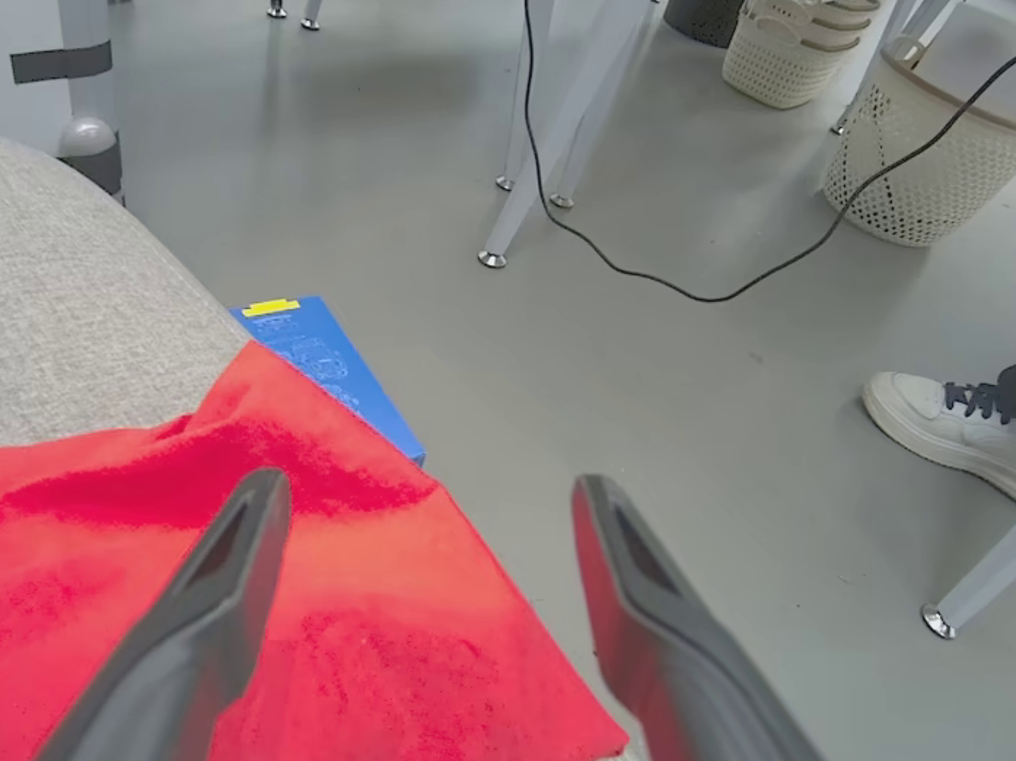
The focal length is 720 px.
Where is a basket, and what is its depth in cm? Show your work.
Pixel: (777, 70)
Opposite edges: (727, 51), (831, 77)
Span in the image = √((831 - 727)² + (77 - 51)²) = 107 px
True span ≈ 26.2 cm
Distance from the camera = focal length · true span / span in the image = 720 · 26.2 / 107 = 176.3 cm
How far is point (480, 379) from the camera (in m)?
1.03
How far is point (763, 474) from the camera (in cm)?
100.9
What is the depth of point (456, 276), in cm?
118.8
